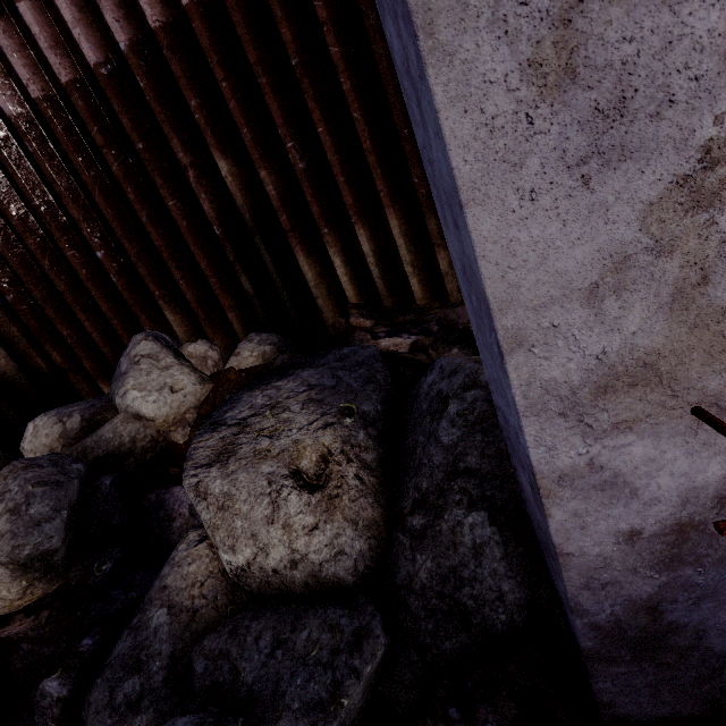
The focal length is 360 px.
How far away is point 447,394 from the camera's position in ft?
9.11

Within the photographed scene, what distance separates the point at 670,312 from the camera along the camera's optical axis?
3.31 ft

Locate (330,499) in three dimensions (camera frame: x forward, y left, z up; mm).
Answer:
(2529, 225, -952)

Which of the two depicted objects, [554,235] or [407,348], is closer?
[554,235]

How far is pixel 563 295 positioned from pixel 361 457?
85.8 inches

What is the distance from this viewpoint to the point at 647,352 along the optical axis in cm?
106

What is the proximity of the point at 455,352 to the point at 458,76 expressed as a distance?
3640 mm

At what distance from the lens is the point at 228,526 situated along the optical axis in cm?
240

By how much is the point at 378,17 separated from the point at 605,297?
534 centimetres

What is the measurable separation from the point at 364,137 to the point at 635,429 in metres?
5.03

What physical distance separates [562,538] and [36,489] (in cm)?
366

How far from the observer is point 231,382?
4.60m

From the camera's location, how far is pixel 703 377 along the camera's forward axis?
1.07 metres

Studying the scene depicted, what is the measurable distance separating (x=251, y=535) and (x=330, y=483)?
61 cm

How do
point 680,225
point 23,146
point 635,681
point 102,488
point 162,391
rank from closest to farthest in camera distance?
1. point 680,225
2. point 635,681
3. point 102,488
4. point 162,391
5. point 23,146

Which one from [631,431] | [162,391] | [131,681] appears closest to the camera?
[631,431]

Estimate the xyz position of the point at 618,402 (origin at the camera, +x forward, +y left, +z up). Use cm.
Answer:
(113, -79, -12)

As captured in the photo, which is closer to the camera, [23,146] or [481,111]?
[481,111]

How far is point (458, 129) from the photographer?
87 centimetres

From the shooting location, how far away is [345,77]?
4656 mm

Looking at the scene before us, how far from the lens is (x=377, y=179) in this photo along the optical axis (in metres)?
5.09

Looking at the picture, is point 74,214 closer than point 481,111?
No

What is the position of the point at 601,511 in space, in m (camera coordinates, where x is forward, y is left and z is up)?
(1.30, -0.85, -0.53)
